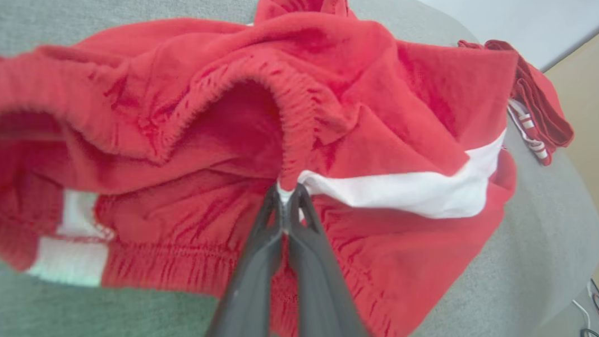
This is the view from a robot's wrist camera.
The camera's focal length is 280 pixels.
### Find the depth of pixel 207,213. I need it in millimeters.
114mm

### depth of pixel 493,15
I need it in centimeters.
77.7cm

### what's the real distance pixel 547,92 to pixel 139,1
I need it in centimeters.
43.5cm

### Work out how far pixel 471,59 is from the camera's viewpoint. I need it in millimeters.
158mm

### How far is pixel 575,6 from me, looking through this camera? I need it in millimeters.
833mm

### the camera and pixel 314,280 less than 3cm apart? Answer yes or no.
No

